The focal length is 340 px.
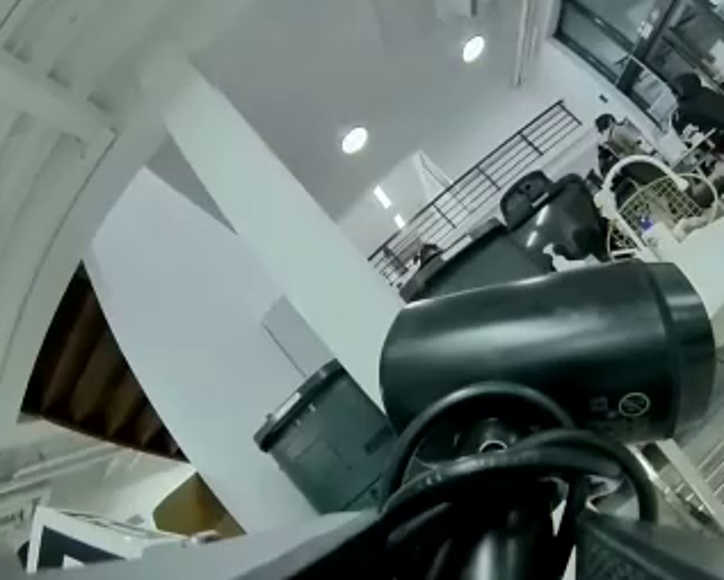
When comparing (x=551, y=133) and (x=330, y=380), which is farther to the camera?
(x=551, y=133)

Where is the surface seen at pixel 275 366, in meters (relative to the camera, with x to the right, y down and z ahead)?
(-0.573, 0.480, 2.276)

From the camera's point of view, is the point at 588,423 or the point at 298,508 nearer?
the point at 588,423

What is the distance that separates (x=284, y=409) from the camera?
1226 mm

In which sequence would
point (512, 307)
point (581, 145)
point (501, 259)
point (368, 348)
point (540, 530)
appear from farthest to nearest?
1. point (581, 145)
2. point (501, 259)
3. point (368, 348)
4. point (512, 307)
5. point (540, 530)

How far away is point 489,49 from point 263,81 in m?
4.18

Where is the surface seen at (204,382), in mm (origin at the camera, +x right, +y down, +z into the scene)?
(-780, 421, 1674)

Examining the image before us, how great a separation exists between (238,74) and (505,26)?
4.81 m

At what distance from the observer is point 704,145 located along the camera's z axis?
2.04 metres

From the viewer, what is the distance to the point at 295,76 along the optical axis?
4.95m

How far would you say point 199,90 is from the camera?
1.29m

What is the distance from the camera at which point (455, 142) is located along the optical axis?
693.0 cm

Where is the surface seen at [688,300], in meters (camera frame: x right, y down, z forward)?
(0.104, -0.001, 0.079)

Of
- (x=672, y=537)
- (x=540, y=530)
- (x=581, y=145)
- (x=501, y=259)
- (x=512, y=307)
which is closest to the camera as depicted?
(x=672, y=537)

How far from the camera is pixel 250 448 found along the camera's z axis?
4.958ft

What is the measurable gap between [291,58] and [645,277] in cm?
576.5

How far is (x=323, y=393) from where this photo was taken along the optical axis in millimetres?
1229

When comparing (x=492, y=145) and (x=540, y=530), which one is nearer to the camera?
(x=540, y=530)

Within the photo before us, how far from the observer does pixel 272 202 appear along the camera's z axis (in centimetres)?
107.0

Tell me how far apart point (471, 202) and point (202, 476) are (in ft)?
21.04

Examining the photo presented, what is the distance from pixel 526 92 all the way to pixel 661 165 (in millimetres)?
7583

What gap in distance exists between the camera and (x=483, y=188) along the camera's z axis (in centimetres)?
650.0

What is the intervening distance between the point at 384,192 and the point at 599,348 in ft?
23.48
